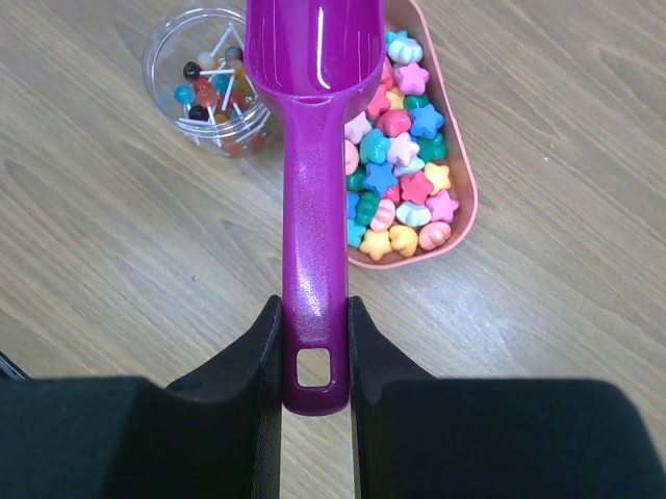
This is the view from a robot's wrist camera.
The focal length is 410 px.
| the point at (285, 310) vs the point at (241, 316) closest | The point at (285, 310) |
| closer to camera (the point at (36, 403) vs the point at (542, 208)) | The point at (36, 403) |
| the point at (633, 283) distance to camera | 29.8 centimeters |
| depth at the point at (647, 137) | 30.3 centimeters |
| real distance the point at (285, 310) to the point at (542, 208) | 25.0 centimeters |
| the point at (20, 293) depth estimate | 30.7 centimeters |
